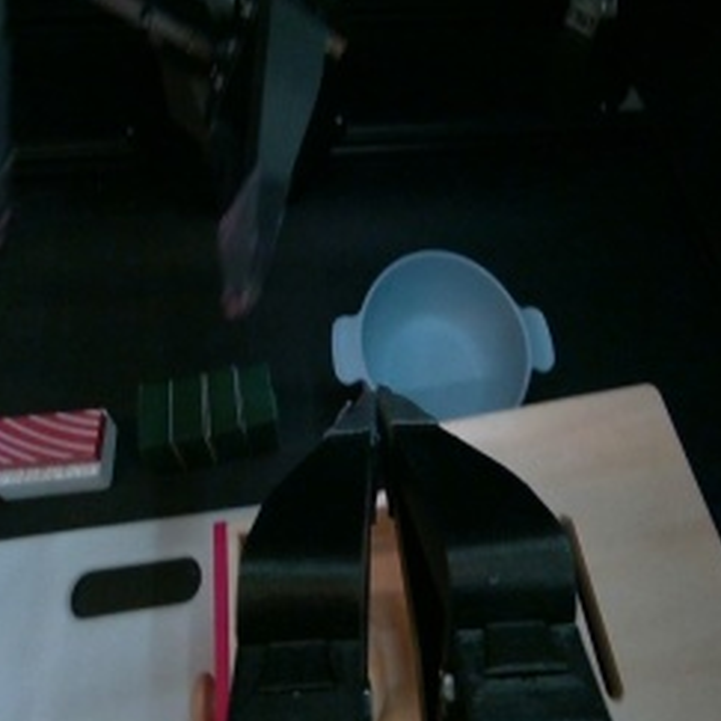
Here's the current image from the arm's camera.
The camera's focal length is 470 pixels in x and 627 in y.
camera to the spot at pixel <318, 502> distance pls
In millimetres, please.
83 mm
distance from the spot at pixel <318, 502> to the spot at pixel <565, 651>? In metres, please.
0.043 m
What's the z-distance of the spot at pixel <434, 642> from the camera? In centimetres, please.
10.1 cm
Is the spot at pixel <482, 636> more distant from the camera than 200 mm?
no
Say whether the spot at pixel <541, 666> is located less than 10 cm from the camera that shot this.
yes
